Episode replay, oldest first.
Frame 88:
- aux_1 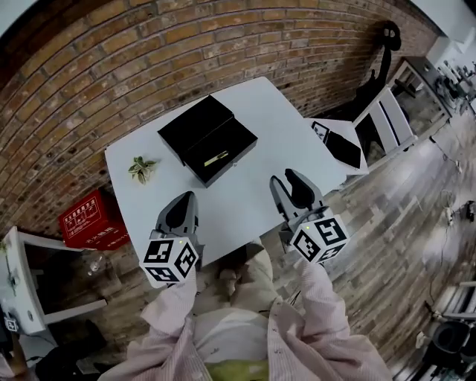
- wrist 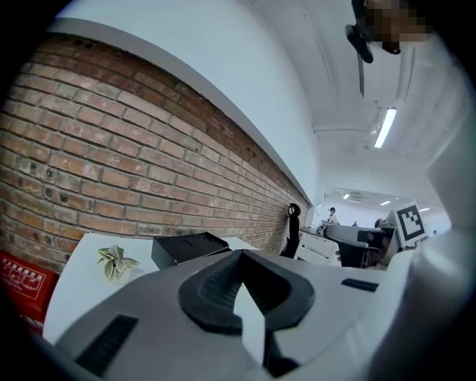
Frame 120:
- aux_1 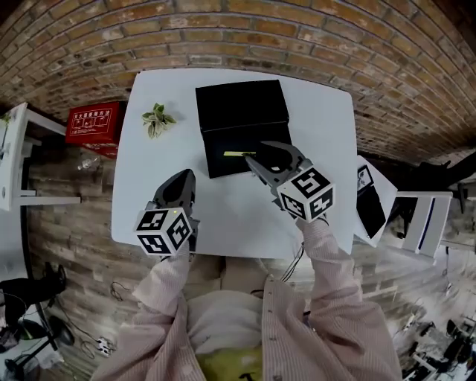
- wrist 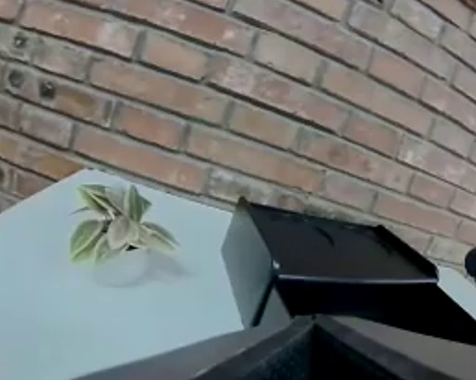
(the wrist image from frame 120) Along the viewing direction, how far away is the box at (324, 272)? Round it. 10 inches
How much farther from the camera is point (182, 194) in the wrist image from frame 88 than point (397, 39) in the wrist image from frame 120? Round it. 4 inches
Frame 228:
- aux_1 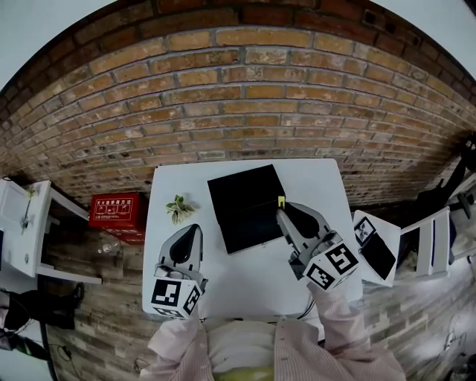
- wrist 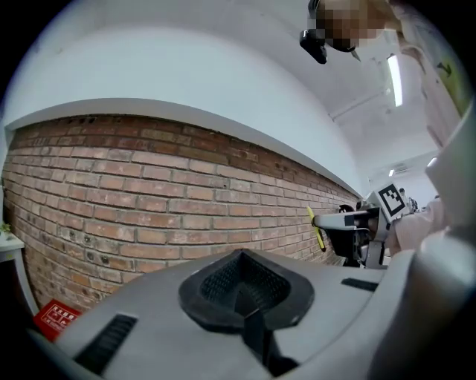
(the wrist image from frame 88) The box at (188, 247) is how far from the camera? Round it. 13 inches
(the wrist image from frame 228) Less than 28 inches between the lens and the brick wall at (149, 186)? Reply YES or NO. YES
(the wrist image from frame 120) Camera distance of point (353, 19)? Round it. 15 inches
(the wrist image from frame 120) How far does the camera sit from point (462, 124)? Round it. 17 inches
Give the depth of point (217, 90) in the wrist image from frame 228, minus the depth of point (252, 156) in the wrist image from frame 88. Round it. -16 inches
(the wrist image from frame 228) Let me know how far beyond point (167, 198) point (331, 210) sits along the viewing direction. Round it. 24 inches
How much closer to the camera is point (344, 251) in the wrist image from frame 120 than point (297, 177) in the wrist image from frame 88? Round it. 37 inches
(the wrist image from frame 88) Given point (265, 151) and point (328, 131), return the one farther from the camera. point (328, 131)
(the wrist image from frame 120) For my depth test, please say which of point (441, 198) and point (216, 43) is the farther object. point (441, 198)
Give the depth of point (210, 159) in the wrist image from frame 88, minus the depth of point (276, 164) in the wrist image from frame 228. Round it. -5 inches
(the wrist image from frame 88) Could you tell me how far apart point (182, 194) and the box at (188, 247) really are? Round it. 10 inches
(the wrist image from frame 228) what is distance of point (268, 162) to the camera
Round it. 26 inches
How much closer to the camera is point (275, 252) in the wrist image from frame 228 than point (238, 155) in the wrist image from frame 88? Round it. 6 inches
